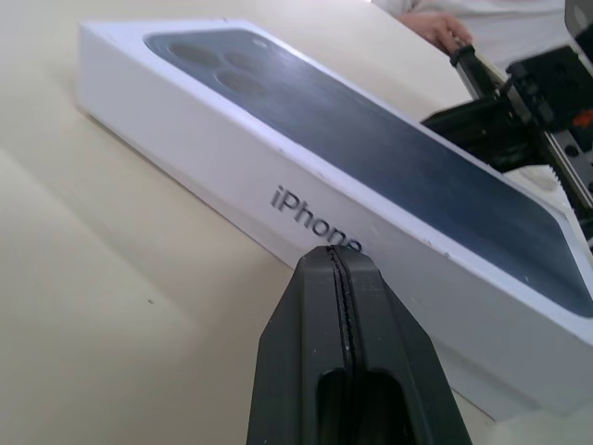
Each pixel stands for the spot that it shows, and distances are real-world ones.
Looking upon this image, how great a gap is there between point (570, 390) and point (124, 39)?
158 mm

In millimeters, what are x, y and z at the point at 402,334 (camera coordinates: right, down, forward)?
(19, 20, 65)

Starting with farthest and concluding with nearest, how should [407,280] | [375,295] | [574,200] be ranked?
[574,200], [407,280], [375,295]

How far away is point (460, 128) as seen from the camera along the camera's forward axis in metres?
0.185

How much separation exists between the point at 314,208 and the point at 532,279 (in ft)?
0.201

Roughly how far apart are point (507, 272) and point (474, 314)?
14mm

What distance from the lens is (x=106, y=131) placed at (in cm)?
12.8

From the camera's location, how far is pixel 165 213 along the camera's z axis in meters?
0.118

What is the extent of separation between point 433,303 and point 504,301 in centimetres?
1.7

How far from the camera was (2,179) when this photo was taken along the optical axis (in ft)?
0.330

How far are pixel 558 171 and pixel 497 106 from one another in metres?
0.042

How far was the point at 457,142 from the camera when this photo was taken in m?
0.187

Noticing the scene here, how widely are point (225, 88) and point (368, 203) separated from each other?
0.056 m

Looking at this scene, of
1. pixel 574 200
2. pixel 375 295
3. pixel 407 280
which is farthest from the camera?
pixel 574 200

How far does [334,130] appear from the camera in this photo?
0.118 m

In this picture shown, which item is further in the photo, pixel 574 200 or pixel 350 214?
pixel 574 200

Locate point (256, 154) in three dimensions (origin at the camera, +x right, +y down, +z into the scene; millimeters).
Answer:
(-11, -19, 99)

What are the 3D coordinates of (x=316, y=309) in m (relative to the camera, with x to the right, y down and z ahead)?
(0.004, 0.015, 0.066)

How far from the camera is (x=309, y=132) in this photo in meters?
0.108

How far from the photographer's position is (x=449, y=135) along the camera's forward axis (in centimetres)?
18.7

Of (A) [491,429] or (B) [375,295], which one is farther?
(A) [491,429]

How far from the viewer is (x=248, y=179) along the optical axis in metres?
0.103
